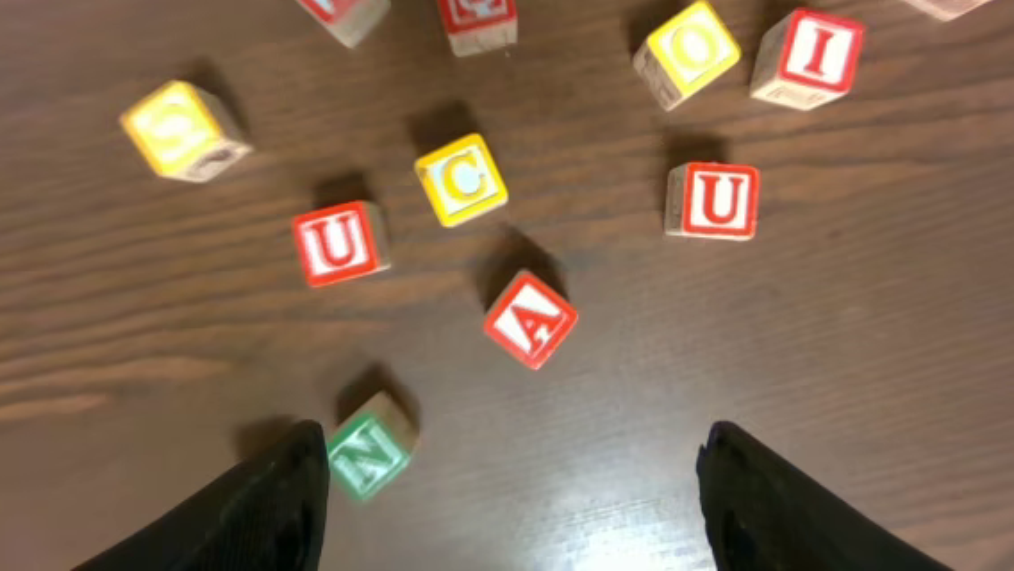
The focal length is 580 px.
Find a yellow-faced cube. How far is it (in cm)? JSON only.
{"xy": [459, 175], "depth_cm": 23.8}
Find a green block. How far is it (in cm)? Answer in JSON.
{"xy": [368, 455], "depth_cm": 24.2}
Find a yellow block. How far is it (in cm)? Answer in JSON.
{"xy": [693, 45], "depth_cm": 23.7}
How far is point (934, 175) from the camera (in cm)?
26.9
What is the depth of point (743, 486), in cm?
7.4
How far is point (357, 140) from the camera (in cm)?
26.9
